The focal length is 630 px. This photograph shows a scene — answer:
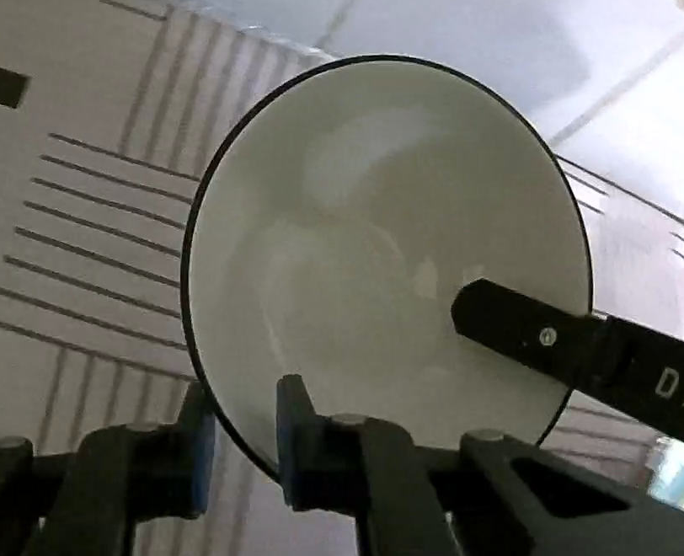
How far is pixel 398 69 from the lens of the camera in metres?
0.16

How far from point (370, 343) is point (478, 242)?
0.144ft

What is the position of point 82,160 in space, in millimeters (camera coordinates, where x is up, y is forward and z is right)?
(39, 193, -84)

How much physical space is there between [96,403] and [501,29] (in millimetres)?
244

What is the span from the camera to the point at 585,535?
7.0 cm

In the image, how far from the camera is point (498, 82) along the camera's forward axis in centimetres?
31.6

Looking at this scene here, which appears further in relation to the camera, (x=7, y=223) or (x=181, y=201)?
(x=181, y=201)

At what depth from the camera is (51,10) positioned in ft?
0.68

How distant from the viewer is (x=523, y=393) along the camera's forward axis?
0.585ft

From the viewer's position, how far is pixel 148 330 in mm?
185

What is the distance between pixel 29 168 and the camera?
0.18 m

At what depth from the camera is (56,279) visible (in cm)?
17.6

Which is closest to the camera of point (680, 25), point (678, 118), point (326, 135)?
point (326, 135)

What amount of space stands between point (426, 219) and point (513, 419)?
63 millimetres

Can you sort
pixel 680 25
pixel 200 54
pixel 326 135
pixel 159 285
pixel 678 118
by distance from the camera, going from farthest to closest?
pixel 678 118, pixel 680 25, pixel 200 54, pixel 159 285, pixel 326 135

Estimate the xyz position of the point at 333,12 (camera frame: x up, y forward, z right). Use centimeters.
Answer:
(12.4, 27.9, -0.1)

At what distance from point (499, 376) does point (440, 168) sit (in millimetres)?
63

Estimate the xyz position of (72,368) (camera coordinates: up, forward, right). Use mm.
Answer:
(-27, 170, -77)

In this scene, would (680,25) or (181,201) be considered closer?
(181,201)

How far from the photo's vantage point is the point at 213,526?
0.17 m

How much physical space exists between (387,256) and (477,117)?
1.90 inches

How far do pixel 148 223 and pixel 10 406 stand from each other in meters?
0.07

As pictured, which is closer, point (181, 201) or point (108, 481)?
point (108, 481)
